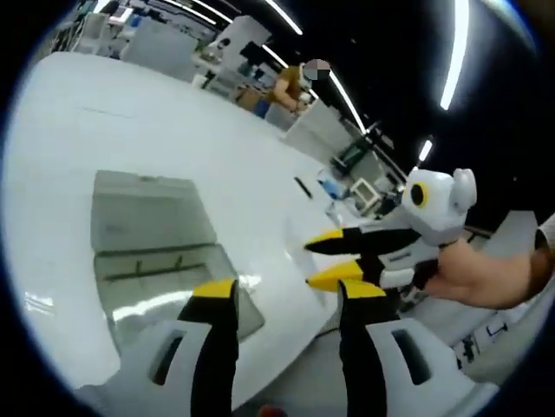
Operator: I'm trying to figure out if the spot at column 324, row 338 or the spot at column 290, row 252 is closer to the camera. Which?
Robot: For the spot at column 324, row 338 versus the spot at column 290, row 252, closer to the camera is the spot at column 324, row 338.
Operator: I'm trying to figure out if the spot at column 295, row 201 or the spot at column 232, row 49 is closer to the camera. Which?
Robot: For the spot at column 295, row 201 versus the spot at column 232, row 49, closer to the camera is the spot at column 295, row 201.
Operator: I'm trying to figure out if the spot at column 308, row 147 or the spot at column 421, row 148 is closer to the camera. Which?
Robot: For the spot at column 308, row 147 versus the spot at column 421, row 148, closer to the camera is the spot at column 308, row 147.
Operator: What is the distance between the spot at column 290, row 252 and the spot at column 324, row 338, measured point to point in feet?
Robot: The Euclidean distance from the spot at column 290, row 252 to the spot at column 324, row 338 measures 0.7 ft.
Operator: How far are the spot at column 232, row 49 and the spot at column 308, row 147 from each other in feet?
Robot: The vector from the spot at column 232, row 49 to the spot at column 308, row 147 has a length of 11.8 ft.
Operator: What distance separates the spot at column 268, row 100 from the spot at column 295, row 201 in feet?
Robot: Measured in 3D, the distance from the spot at column 268, row 100 to the spot at column 295, row 201 is 3.8 ft.
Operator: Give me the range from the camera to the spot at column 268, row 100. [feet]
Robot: The image puts the spot at column 268, row 100 at a depth of 4.5 ft.
